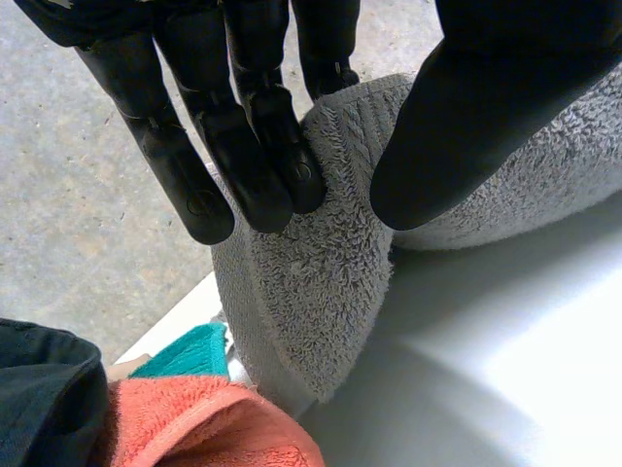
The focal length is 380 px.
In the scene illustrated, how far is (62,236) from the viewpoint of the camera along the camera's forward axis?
1.719 ft

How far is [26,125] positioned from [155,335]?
32.5cm

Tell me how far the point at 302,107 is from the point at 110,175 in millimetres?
318

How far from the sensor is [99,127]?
52.4 centimetres

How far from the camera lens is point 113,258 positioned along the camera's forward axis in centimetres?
55.4

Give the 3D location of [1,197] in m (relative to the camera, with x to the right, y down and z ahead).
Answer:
(-0.402, -0.050, 0.489)

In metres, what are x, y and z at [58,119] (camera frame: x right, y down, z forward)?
(-0.336, -0.156, 0.502)

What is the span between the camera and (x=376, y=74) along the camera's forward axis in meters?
0.691

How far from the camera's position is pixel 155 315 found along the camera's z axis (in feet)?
1.929

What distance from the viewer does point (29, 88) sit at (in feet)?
1.585

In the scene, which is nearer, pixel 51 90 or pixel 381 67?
pixel 51 90

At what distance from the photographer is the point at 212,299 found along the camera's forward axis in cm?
51.3

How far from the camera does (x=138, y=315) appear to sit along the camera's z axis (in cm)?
57.8

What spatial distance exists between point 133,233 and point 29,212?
130 millimetres
